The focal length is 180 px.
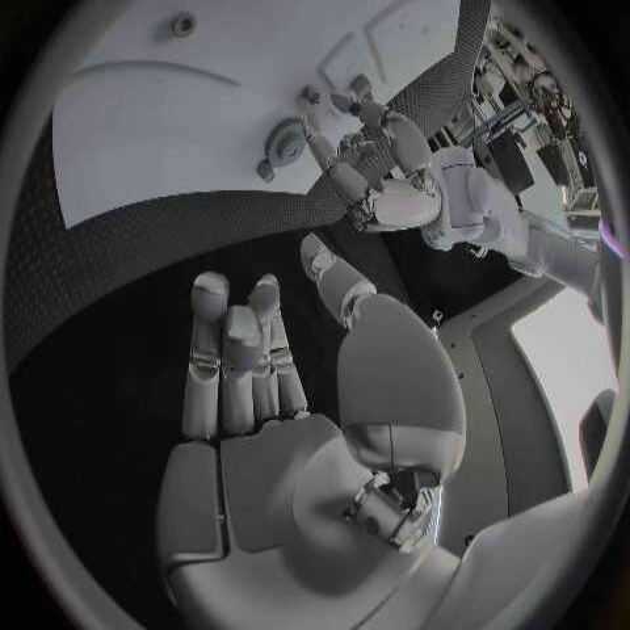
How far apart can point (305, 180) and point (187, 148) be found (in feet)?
0.777

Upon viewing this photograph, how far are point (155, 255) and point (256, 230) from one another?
0.700 ft

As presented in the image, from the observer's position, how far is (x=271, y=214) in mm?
344

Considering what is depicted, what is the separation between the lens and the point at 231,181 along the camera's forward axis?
0.192 meters

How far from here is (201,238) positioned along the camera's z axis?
0.244m

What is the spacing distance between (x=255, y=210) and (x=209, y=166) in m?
0.146

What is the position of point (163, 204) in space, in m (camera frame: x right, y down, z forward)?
(-0.169, -0.101, 0.144)

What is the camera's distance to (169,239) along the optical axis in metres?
0.192

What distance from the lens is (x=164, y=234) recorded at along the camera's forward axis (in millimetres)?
177

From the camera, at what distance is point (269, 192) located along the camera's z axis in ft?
0.906

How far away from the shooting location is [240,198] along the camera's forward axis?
0.241 metres

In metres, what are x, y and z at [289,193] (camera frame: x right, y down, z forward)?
(-0.044, -0.195, 0.321)

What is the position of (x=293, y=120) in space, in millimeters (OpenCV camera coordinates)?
(-21, -187, 162)

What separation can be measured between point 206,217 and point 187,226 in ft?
0.103

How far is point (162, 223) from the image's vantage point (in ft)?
0.531

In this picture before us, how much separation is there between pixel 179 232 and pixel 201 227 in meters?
0.037

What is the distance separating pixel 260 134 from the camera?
0.157m

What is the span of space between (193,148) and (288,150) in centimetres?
11.3
